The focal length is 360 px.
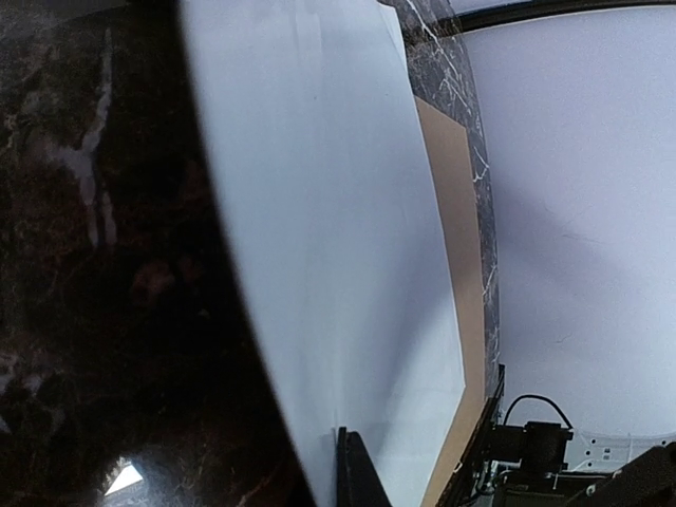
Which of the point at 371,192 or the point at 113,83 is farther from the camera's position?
the point at 371,192

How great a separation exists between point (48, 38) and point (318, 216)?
5.28 inches

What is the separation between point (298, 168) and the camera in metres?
0.16

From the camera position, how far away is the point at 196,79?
114 millimetres

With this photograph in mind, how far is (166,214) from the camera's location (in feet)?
0.35

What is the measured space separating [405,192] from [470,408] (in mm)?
321

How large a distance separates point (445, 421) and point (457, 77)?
1.465 feet

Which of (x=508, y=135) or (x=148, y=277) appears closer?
(x=148, y=277)

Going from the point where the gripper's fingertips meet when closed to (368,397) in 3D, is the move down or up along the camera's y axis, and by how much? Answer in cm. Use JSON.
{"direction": "down", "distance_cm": 3.0}

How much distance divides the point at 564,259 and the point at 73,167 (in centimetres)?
72.6

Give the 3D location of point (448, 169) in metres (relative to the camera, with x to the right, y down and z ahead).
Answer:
(0.123, -0.088, 0.353)

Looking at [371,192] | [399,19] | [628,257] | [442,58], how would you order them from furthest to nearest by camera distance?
1. [628,257]
2. [442,58]
3. [399,19]
4. [371,192]

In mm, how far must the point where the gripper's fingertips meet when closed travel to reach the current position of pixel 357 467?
23

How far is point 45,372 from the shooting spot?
71 millimetres

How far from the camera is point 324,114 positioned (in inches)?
6.98

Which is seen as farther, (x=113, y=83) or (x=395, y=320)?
(x=395, y=320)

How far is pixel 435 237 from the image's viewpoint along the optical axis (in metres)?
0.31

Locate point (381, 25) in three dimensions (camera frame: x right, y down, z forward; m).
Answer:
(0.042, -0.183, 0.248)

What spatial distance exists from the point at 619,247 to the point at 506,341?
0.30 metres

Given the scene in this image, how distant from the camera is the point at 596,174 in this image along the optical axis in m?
0.53

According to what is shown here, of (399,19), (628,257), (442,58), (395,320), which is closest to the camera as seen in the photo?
(395,320)

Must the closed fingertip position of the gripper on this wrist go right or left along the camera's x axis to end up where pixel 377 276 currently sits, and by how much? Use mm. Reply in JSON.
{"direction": "right", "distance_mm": 27}

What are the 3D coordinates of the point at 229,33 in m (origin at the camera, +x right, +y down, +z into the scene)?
(-0.040, -0.090, 0.125)

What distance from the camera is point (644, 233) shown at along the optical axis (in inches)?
19.36

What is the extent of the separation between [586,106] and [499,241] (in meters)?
0.32

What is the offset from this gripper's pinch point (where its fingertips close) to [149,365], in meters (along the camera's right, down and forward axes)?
(-0.057, -0.020, 0.006)

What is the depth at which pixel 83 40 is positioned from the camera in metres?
0.08
